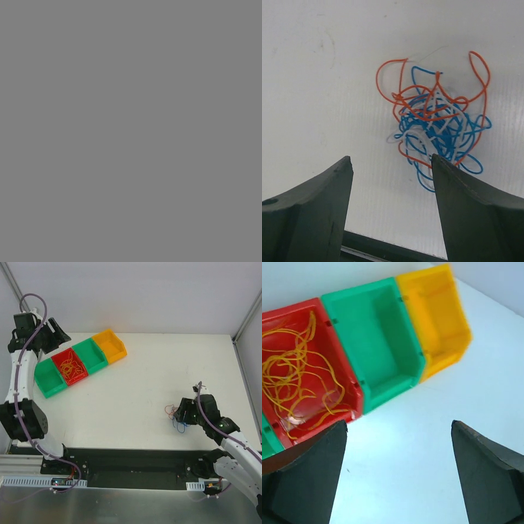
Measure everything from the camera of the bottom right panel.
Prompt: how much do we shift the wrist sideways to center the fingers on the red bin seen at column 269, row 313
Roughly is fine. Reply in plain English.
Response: Approximately 151 mm left.

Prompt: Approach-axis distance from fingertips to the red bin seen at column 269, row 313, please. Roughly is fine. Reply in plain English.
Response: 162 mm.

